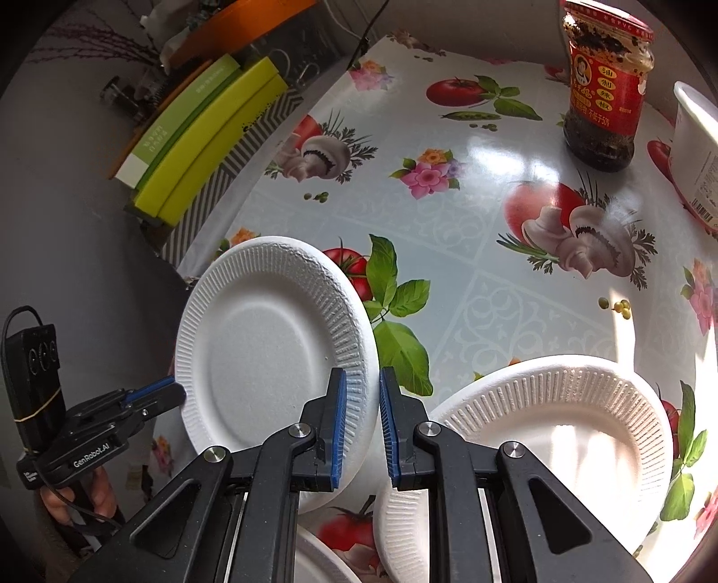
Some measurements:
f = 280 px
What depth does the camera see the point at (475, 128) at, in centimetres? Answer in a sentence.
From the viewpoint of this photo, the point at (475, 128) is 19.0 cm away.
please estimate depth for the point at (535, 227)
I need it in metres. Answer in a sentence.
The distance between the lens and the point at (535, 227) is 0.147 m.
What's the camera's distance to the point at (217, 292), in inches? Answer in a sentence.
Relative to the camera, the point at (217, 292) sits at a depth of 7.2 in.
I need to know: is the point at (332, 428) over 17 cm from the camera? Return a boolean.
False
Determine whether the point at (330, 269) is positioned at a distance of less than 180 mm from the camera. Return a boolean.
True
